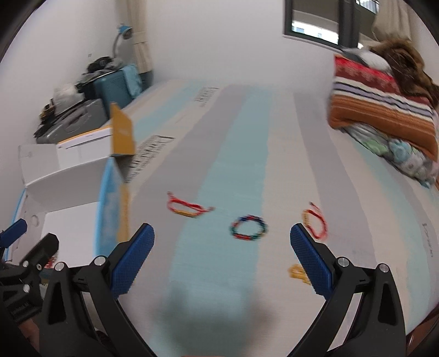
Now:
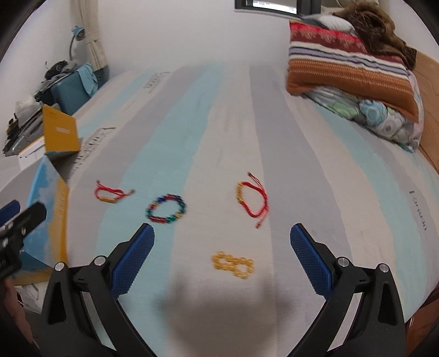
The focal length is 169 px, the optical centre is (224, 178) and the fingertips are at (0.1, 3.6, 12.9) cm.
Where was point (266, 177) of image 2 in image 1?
[322, 206]
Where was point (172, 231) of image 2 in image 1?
[257, 247]
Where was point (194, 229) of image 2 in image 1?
[274, 246]
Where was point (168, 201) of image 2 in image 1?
[249, 221]
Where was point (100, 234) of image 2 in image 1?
[181, 247]
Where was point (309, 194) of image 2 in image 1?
[352, 222]
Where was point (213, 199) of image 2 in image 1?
[287, 222]
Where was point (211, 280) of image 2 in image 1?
[288, 287]
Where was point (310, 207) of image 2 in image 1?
[353, 233]
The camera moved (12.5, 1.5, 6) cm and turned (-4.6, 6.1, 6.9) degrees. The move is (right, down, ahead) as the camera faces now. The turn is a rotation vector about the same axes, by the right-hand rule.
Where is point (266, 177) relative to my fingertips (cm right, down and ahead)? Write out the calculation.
Match in image 1: (322, 206)
Lens distortion: too large to triangulate
Estimated depth ≈ 33.2 cm
Right of the camera = (x - centre x) × depth / focal length = (266 - 224) × 33.2 / 169 = 8.3 cm
Down from the camera = (y - centre y) × depth / focal length = (177 - 178) × 33.2 / 169 = -0.2 cm
From the fingertips = (right, down, depth) - fingertips = (8.3, -0.2, 33.2) - (0.1, 3.6, 12.9) = (8.2, -3.8, 20.3) cm
Between the fingers? no
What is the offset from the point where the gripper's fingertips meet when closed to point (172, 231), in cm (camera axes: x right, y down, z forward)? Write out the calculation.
Match in image 1: (257, 247)
Lens distortion: too large to triangulate
Estimated depth ≈ 25.2 cm
Right of the camera ≈ -8.3 cm
Down from the camera ≈ 8.3 cm
From the fingertips = (right, down, depth) - fingertips = (-8.3, 8.3, 25.2) - (0.1, 3.6, 12.9) = (-8.4, 4.7, 12.3) cm
Between the fingers? no
